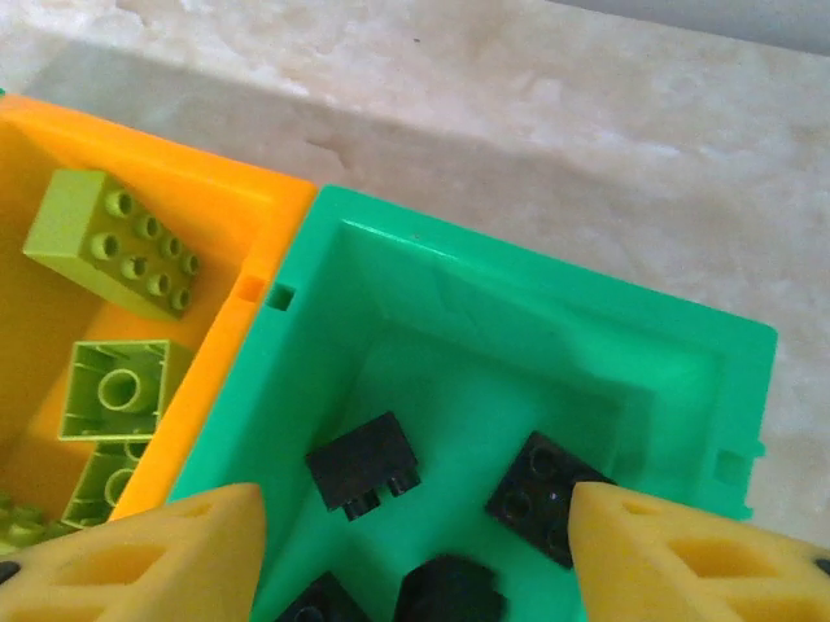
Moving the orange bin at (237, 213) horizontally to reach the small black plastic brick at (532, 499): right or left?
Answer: right
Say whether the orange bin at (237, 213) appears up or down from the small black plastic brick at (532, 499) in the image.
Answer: up
